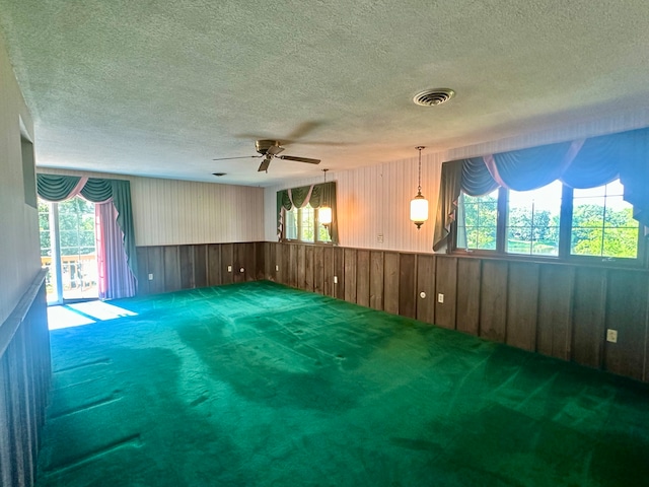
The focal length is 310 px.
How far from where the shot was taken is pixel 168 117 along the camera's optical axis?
9.70ft

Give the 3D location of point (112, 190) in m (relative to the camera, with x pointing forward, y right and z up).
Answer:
(6.07, -4.18, 1.05)

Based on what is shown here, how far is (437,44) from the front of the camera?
175 centimetres

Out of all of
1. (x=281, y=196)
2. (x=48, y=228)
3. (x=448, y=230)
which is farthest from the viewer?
(x=281, y=196)

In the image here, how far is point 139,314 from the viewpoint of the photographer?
17.0ft

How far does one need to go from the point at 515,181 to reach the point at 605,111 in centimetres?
100

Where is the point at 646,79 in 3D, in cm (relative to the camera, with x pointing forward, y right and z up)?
(220, 229, 116)

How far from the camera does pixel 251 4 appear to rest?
1426mm

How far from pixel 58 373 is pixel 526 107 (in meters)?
5.10

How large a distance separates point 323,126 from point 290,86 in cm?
99

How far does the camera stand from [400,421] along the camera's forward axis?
2334 mm

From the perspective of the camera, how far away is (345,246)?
6.05 meters

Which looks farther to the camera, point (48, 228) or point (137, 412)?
point (48, 228)

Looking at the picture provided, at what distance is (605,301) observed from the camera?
3123 millimetres

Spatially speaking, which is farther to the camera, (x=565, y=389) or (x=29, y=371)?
(x=565, y=389)

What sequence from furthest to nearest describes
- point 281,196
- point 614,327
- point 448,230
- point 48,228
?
point 281,196 → point 48,228 → point 448,230 → point 614,327

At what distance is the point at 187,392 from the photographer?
2740 mm

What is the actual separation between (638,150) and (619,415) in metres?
2.33

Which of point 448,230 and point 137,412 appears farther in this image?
point 448,230

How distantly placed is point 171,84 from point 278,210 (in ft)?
18.3

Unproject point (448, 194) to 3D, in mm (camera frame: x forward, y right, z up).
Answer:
(4285, 1723, 682)

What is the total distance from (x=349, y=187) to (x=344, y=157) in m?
1.15

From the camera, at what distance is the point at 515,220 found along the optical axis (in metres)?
3.83
